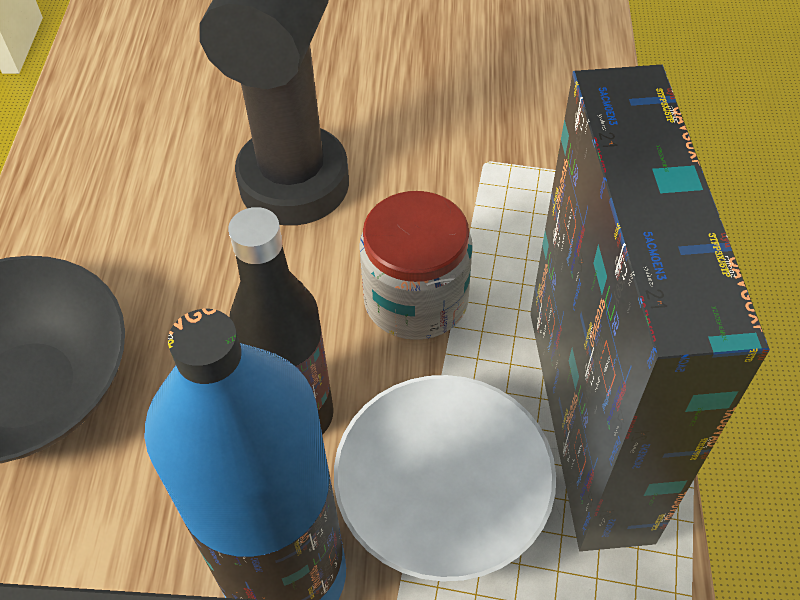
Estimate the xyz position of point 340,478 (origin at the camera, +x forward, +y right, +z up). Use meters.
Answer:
(0.661, -0.042, -0.127)

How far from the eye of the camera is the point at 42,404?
2.431 ft

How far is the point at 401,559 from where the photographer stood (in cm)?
64.3

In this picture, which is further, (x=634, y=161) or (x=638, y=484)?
(x=638, y=484)

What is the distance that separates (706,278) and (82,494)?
0.483m

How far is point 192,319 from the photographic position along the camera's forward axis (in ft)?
1.360

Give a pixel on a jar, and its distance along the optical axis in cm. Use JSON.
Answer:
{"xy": [416, 264], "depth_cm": 70.0}

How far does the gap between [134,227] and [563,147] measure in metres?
0.426

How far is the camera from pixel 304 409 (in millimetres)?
465

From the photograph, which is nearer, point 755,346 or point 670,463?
point 755,346

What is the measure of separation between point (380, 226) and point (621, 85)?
231 millimetres

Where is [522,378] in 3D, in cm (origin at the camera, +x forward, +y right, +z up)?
(75.2, 9.9, -6.4)

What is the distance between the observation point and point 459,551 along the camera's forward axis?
662mm

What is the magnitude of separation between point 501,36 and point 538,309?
1.252 feet

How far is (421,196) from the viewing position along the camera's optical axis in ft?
2.426

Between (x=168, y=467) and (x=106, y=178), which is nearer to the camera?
(x=168, y=467)

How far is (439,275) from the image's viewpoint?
2.321ft

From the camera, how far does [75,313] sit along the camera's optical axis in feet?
2.537
